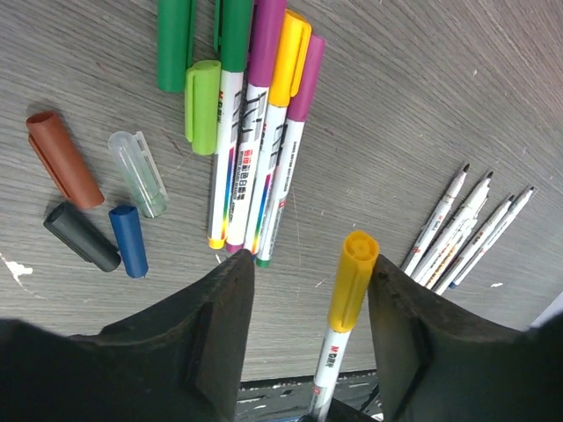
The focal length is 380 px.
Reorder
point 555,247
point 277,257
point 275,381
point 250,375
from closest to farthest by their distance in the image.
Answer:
point 277,257, point 250,375, point 275,381, point 555,247

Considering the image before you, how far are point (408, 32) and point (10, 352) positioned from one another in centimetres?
21.9

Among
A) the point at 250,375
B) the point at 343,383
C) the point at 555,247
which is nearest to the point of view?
the point at 250,375

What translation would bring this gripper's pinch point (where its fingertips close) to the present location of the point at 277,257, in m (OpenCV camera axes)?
(-0.013, 0.013, 0.111)

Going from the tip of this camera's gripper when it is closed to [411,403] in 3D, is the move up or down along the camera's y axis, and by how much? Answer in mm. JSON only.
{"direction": "down", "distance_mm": 21}

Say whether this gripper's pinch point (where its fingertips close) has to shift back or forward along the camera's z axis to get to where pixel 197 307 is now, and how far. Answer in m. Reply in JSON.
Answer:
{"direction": "back", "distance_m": 0.059}

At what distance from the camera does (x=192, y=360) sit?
0.07 metres

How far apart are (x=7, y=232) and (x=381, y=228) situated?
22.9 centimetres

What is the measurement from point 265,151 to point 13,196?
0.362 ft

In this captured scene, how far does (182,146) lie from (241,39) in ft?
0.19

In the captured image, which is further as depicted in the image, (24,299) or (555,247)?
(555,247)

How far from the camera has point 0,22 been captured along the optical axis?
5.33 inches

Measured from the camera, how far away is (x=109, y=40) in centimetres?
15.0

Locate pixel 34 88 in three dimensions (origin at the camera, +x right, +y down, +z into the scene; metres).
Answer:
(-0.092, -0.046, 0.150)

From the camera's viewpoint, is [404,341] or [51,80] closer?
[404,341]

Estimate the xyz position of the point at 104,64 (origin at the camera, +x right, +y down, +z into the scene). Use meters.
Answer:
(-0.069, -0.057, 0.154)

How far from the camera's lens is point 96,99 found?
160 millimetres

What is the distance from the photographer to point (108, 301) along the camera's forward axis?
222 mm

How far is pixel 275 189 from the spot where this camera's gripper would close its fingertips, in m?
0.07

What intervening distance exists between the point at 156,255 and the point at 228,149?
7.7 cm

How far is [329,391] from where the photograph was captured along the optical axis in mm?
169

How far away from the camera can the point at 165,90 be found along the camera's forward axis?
0.554 feet

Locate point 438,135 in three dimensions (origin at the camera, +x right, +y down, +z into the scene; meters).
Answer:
(0.111, -0.053, 0.259)

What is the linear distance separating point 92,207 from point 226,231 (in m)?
0.07

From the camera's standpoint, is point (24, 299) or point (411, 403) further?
point (24, 299)

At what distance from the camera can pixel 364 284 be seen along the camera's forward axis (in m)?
0.13

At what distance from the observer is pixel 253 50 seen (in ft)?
0.55
